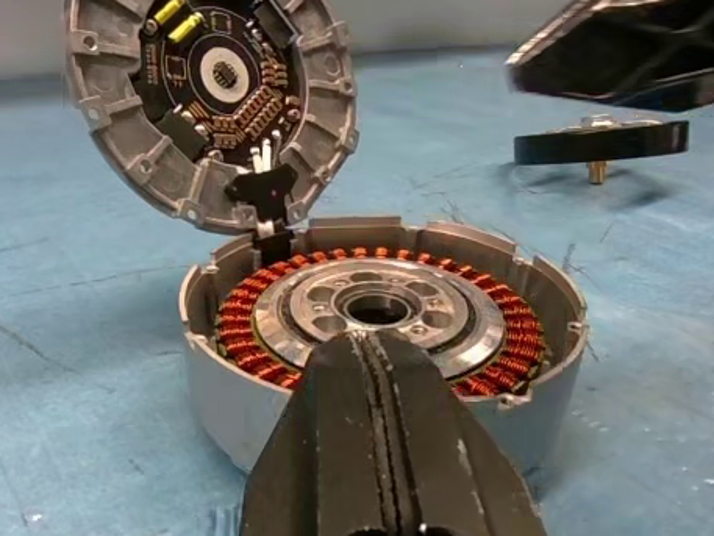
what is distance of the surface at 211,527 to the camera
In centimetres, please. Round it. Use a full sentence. From the viewpoint of this photo, the surface at 211,527 is 12 centimetres away.
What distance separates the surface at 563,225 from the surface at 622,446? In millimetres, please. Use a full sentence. The surface at 622,446 lies at a distance from the surface at 563,225 of about 151 millimetres.
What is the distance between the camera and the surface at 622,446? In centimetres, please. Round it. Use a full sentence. Relative to the camera, the surface at 622,446 sits at a depth of 16 centimetres.
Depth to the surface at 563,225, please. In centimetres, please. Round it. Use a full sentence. The distance from the camera to the surface at 563,225 is 29 centimetres.
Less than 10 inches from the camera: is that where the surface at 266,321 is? Yes.
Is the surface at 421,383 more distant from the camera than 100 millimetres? No.
